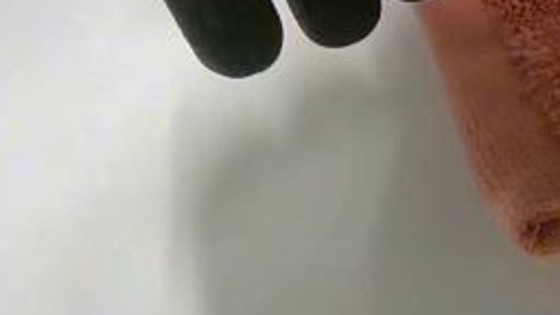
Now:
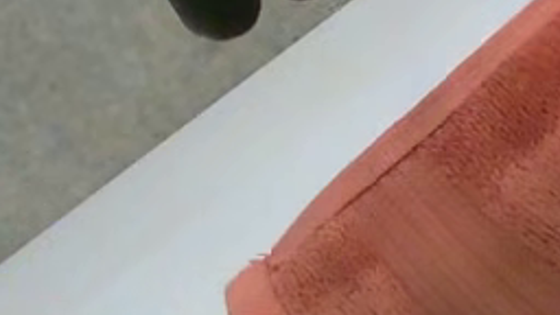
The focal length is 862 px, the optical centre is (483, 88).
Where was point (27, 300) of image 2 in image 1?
out of view
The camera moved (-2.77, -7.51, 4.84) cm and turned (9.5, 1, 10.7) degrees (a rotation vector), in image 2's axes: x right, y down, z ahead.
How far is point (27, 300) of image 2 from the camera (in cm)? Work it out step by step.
Match in image 1: out of view, so can't triangulate
Depth ≈ 44.2 cm
